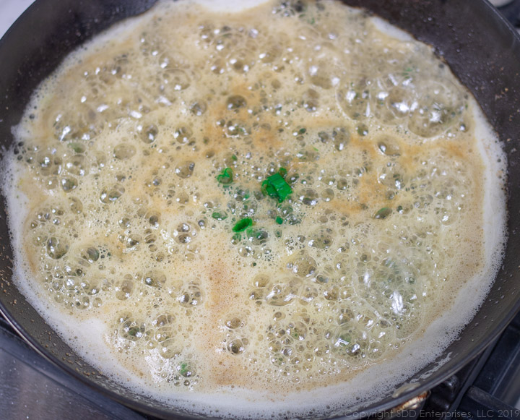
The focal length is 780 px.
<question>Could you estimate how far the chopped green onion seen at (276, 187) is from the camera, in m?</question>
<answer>Around 0.413 m</answer>
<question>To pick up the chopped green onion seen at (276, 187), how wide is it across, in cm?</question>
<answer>Around 1.2 cm</answer>
